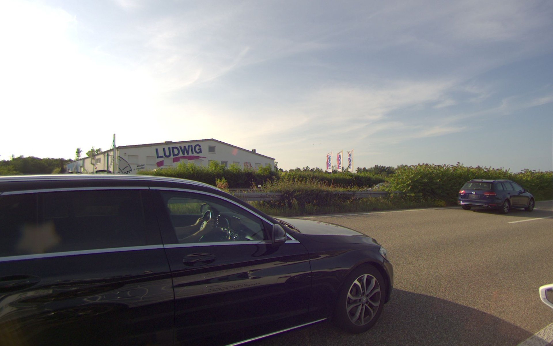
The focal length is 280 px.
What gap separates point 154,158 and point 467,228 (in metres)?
44.3

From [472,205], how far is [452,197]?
79cm

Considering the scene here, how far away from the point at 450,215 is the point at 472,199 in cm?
169

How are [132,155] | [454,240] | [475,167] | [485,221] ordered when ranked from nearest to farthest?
1. [454,240]
2. [485,221]
3. [475,167]
4. [132,155]

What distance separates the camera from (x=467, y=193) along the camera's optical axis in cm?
1172

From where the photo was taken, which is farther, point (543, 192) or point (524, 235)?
point (543, 192)

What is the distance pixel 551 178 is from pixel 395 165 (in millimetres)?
20137

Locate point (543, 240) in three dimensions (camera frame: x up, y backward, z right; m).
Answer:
(-1.52, -6.85, 6.42)

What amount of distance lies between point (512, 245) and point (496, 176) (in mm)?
16630

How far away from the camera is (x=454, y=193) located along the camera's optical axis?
482 inches

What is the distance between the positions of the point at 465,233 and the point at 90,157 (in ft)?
205

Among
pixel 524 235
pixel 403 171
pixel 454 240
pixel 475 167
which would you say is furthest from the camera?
pixel 475 167

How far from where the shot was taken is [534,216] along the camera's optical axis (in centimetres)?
1113

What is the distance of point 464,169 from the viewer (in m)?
17.4

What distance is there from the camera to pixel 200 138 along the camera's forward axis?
163 feet

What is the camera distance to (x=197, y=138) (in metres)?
49.4

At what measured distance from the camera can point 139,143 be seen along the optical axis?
42.9m

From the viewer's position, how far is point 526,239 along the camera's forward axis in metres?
6.95

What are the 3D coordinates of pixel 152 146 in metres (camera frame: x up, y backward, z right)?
(4.29, -44.29, -19.72)

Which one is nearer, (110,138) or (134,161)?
(110,138)

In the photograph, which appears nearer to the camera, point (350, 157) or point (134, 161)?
point (134, 161)

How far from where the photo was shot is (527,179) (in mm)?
22758

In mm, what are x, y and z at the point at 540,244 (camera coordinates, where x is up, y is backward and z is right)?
(-1522, -6437, 5941)
